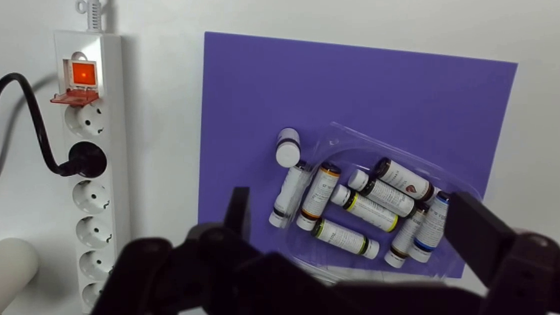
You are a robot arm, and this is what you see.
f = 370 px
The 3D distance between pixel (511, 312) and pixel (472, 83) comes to 36.7 cm.
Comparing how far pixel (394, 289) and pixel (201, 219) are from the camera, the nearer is pixel (394, 289).
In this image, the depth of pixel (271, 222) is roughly 42.6 cm.
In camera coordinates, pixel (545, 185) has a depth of 41.9 cm.
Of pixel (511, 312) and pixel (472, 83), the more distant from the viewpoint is pixel (472, 83).
